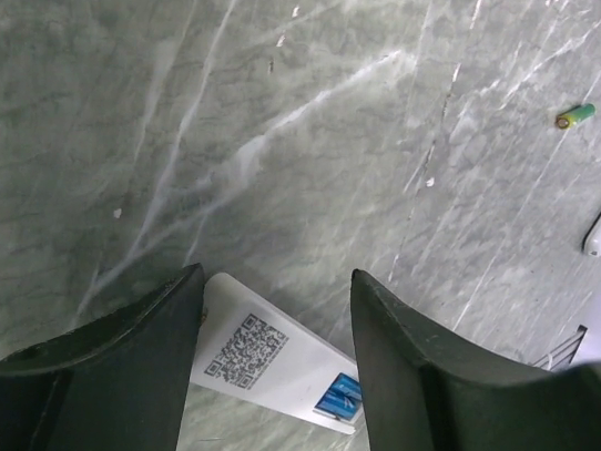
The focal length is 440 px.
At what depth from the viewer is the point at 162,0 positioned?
0.371 ft

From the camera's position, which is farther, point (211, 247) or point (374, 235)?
point (374, 235)

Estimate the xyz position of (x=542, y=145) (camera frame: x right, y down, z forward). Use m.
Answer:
(0.176, -0.058, 0.315)

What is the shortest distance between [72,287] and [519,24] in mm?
246

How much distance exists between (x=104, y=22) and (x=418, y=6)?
0.412 ft

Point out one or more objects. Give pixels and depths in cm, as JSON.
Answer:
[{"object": "loose green battery", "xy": [576, 116], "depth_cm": 31.2}]

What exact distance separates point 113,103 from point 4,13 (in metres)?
0.03

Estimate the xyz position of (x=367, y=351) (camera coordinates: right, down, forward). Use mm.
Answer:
(19, 36, 124)

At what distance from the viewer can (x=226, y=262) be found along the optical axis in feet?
0.54

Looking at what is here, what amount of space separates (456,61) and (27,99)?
0.595 ft

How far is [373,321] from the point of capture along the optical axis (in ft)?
0.39

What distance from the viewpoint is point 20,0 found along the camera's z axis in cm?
9.4

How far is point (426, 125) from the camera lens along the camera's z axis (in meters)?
0.21

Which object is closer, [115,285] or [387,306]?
[387,306]

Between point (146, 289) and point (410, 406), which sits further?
point (146, 289)

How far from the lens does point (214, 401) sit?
190 mm

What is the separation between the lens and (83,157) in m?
0.12

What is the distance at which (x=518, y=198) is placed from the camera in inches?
12.72
